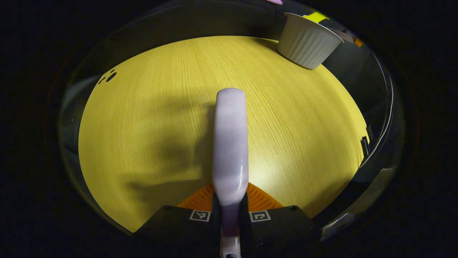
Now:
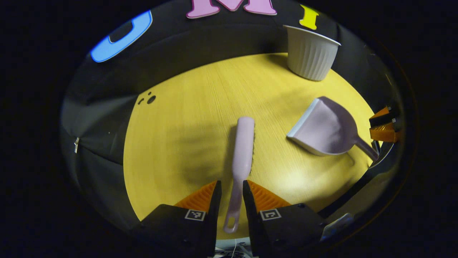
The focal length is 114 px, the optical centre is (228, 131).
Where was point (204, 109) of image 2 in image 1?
[170, 83]
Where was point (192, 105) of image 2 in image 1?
[154, 79]
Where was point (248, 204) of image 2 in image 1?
on the gripper
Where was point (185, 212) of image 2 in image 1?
on the gripper
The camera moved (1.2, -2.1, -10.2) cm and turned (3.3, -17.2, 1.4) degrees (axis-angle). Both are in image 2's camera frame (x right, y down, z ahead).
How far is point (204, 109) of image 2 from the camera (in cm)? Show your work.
Same point in image 1: (170, 83)
Lens distortion: too large to triangulate
Estimated depth ~ 33.2 cm
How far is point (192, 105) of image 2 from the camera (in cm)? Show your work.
Same point in image 1: (154, 79)
Lens distortion: too large to triangulate
Estimated depth ~ 34.8 cm
